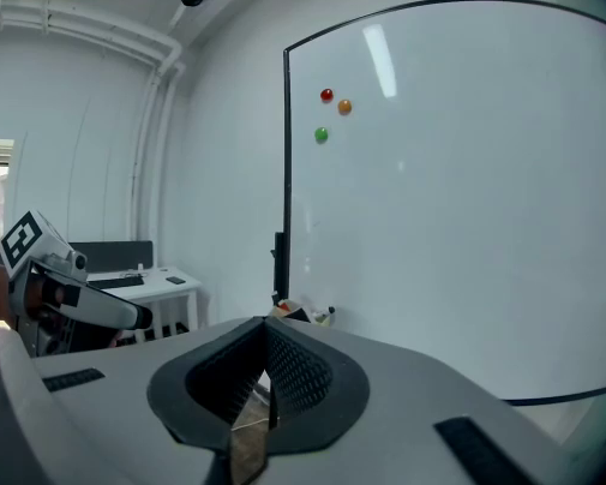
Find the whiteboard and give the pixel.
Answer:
[465,220]

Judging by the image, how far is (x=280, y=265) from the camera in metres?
0.44

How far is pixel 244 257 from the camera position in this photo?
1032 mm

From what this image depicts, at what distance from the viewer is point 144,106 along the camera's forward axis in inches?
40.13

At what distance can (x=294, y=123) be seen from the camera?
0.40m

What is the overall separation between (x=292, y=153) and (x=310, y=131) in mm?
68

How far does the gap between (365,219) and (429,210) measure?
0.11 meters

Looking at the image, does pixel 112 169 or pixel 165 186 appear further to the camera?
pixel 165 186

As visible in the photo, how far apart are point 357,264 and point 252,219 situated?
75.7 centimetres

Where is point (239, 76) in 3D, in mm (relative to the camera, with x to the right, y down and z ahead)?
(-441, -1284, 1012)

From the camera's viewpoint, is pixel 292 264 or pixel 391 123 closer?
pixel 391 123

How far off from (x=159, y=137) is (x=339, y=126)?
5.910 ft

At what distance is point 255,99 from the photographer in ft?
3.09

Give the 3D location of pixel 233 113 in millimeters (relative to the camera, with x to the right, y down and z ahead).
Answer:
(-473, -931, 1050)

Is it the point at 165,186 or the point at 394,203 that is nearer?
the point at 394,203

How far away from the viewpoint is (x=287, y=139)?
1.363 feet

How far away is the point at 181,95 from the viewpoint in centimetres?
131.7

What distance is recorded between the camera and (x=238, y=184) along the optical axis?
1.04 meters
